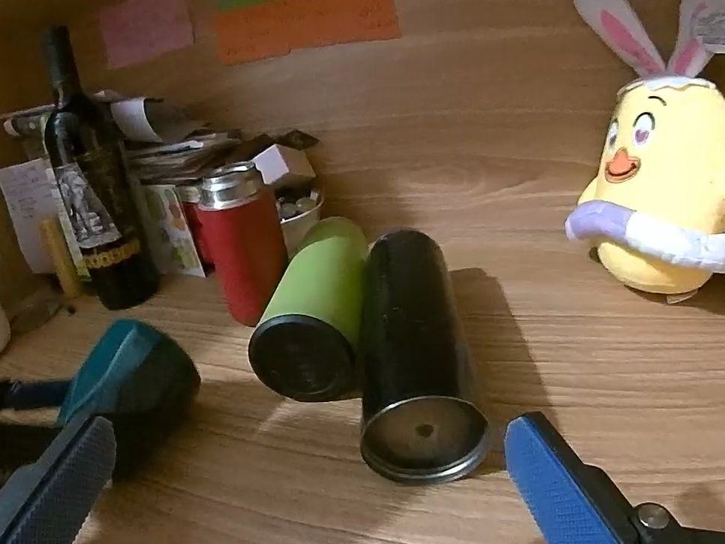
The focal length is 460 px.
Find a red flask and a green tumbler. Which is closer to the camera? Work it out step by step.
Red flask: at (240, 224), depth ≈ 34.4 cm
Green tumbler: at (302, 349), depth ≈ 27.6 cm
Compare the depths: 27.6 < 34.4
Closer: green tumbler
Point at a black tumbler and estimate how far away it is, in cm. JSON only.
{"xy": [423, 424], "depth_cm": 21.0}
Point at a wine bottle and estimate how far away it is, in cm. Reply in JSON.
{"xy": [82, 139], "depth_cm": 38.9}
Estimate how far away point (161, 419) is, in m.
0.251
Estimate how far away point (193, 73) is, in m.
0.511
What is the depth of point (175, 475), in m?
0.254
